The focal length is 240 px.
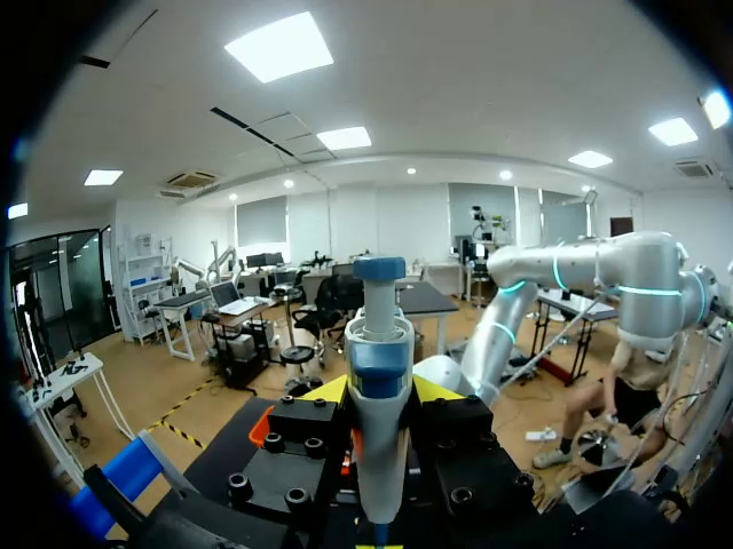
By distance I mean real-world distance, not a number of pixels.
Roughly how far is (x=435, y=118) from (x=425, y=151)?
3.698 feet

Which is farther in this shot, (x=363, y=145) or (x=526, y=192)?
(x=526, y=192)

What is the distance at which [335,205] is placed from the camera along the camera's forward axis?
5.14m

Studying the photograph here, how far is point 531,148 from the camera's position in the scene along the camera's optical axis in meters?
2.52

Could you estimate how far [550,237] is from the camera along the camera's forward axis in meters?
4.63

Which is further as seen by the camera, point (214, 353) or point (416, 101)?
point (214, 353)

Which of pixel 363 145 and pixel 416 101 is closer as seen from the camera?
pixel 416 101

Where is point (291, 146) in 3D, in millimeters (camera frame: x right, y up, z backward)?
(-1154, 1854, -2723)

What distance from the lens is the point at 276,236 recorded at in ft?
17.25

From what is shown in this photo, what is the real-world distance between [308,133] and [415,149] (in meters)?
1.60

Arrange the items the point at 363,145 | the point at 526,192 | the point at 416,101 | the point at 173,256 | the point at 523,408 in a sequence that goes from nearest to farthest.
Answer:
the point at 523,408
the point at 416,101
the point at 363,145
the point at 173,256
the point at 526,192

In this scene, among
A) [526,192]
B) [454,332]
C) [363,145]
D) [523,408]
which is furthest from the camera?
[526,192]

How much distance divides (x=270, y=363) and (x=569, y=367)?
3300 mm

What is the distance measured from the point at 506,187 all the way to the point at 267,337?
5.60 metres

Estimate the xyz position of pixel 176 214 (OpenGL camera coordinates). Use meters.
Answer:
(-4.271, 1.515, -3.689)

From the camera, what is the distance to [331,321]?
2464 millimetres

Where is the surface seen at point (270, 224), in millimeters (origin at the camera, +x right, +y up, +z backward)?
(-2523, 1436, -5226)

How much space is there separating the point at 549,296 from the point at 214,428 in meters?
3.19

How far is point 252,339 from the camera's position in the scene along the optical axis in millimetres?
2501

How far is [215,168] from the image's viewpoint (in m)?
2.82

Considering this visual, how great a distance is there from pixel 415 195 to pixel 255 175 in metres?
3.24

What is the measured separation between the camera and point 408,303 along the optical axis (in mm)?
1987

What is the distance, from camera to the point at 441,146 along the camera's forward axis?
3040 mm
